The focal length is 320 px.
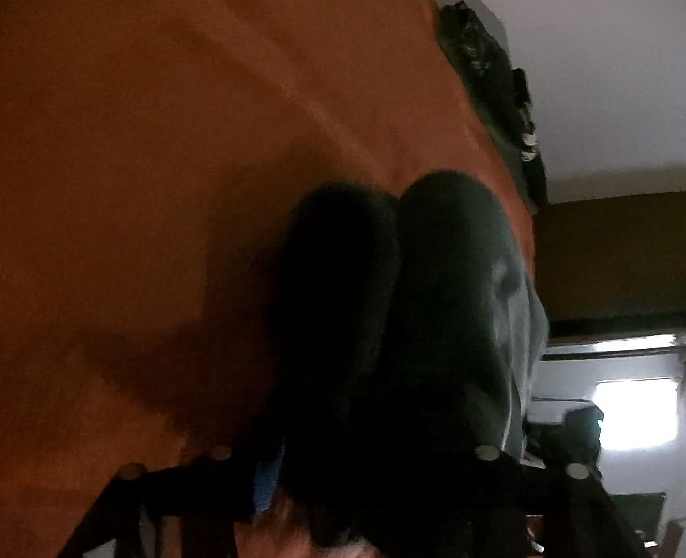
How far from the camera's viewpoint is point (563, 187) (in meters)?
1.13

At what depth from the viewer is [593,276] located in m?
0.98

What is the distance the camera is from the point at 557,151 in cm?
100.0

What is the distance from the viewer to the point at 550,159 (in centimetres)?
104.6

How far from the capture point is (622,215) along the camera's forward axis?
95.9 cm

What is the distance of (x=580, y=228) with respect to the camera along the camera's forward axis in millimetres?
1069

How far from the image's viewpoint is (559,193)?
3.830 feet

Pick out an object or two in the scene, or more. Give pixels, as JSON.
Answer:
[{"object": "brown wooden cabinet", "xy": [651, 258]}, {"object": "bright window", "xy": [636, 413]}, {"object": "blanket", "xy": [124, 164]}]
